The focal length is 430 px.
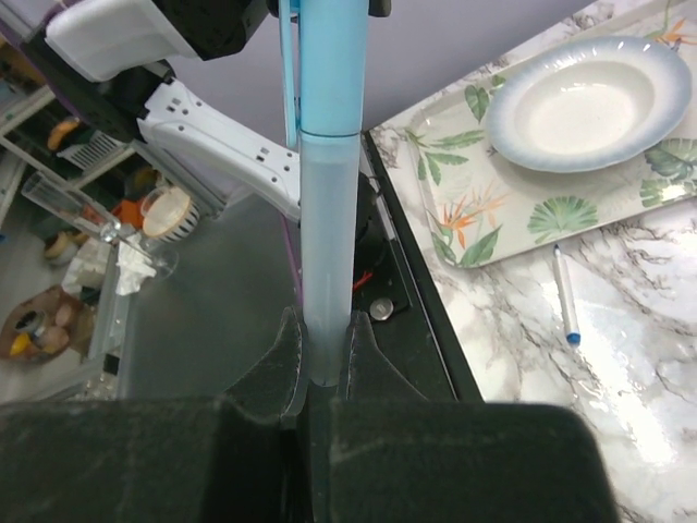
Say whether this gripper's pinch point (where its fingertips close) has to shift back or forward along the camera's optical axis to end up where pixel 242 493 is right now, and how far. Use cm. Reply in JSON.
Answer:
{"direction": "back", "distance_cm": 10.4}

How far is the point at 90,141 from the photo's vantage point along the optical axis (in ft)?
6.68

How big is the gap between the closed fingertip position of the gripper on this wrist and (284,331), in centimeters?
3.4

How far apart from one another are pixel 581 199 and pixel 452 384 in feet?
0.82

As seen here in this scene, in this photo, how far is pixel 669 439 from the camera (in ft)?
1.12

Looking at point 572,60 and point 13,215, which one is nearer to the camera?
point 572,60

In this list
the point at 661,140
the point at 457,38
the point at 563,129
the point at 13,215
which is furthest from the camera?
the point at 13,215

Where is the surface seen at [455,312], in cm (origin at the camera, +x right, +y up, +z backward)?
(11.8, -5.4, -48.3)

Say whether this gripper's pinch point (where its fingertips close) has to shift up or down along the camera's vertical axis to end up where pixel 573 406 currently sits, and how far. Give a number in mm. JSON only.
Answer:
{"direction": "down", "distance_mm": 110}

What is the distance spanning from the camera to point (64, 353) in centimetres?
208.1

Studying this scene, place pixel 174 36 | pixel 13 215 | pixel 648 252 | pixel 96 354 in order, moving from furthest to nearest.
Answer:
pixel 13 215 > pixel 96 354 > pixel 648 252 > pixel 174 36

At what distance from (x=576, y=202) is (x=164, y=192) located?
0.70 metres

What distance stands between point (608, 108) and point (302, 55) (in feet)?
1.76

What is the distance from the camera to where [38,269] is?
8.204ft

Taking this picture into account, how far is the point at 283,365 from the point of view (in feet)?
0.31

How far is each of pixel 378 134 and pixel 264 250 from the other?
265 mm

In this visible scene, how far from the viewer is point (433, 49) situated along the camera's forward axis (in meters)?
0.67

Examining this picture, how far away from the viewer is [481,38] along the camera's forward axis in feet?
2.21

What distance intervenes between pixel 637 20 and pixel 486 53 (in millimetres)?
207

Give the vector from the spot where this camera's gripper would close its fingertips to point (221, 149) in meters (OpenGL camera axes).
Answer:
(-0.125, 0.135, -0.283)

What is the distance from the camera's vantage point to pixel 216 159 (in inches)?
17.28

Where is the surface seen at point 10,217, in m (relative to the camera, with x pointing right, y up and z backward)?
(-2.023, 0.276, -2.504)

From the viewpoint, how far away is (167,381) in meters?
0.64

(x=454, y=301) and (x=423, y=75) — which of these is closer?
(x=454, y=301)

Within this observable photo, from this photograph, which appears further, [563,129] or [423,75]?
[423,75]

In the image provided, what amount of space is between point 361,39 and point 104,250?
2337mm

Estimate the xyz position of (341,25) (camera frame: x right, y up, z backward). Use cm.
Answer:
(-0.2, 4.6, -8.1)
